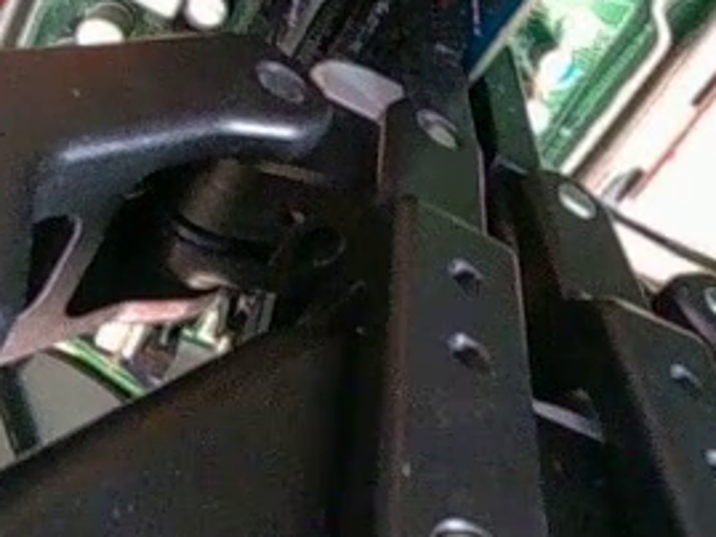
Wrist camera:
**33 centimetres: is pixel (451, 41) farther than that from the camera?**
no

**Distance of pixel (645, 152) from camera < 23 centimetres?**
yes

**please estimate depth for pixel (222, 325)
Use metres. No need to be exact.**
Pixel (222, 325) sits about 0.20 metres away.

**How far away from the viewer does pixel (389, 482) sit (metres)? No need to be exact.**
Its depth is about 0.07 metres.

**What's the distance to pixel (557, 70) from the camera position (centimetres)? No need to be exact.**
The depth is 17 centimetres.

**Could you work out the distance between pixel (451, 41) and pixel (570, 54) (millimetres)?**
It comes to 32 millimetres.

